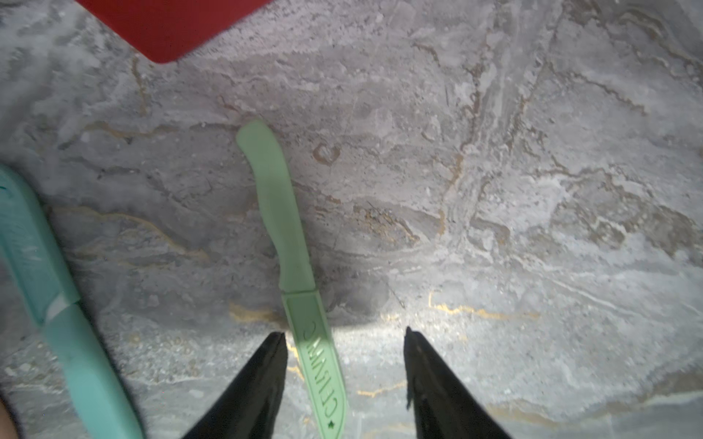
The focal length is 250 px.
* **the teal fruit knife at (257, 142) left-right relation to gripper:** left
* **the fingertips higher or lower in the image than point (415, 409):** higher
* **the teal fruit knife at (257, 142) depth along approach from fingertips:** 7.0 cm
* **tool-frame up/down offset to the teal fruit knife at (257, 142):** up 5.8 cm
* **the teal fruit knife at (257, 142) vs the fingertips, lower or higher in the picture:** higher
